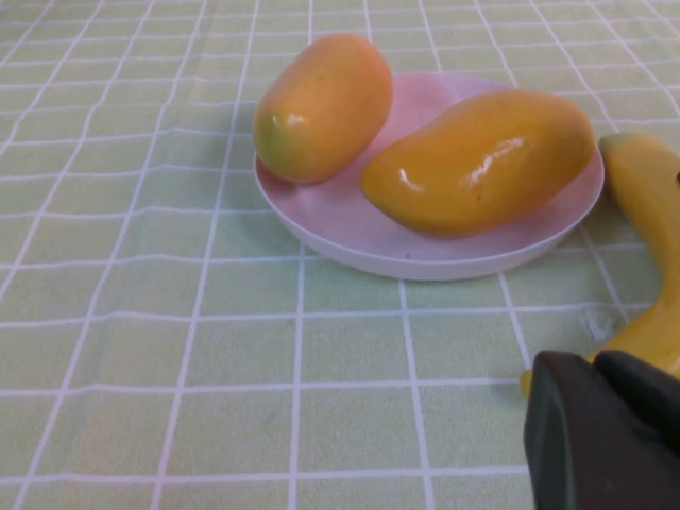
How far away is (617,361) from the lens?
106mm

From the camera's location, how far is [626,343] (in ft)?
0.81

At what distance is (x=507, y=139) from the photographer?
291 millimetres

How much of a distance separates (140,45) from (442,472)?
1.414ft

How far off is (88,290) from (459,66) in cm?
30.9

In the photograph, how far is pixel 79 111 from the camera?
44.4 cm

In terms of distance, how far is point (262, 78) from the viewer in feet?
1.55

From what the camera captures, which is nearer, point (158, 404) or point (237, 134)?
point (158, 404)

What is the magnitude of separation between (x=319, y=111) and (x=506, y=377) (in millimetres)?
152

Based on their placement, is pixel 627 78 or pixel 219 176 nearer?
pixel 219 176

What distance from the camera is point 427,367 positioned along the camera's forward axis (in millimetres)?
267

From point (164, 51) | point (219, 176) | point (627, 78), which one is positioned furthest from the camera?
point (164, 51)

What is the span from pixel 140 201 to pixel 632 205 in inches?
10.20

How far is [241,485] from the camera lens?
0.23 meters

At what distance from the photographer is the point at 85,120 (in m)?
0.43

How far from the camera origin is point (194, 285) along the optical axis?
309 mm

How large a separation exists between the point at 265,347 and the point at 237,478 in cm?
6.1

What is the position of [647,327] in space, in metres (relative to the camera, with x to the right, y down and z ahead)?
(0.119, 0.025, 0.248)

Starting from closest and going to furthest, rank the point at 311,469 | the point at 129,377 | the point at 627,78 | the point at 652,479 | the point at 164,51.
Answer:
the point at 652,479
the point at 311,469
the point at 129,377
the point at 627,78
the point at 164,51

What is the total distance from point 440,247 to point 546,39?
26.9 centimetres

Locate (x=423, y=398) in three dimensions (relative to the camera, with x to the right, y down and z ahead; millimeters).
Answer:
(35, 54, 255)

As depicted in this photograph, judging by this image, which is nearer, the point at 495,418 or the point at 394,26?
the point at 495,418

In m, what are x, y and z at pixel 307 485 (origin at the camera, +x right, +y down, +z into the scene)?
(-0.010, 0.079, 0.230)
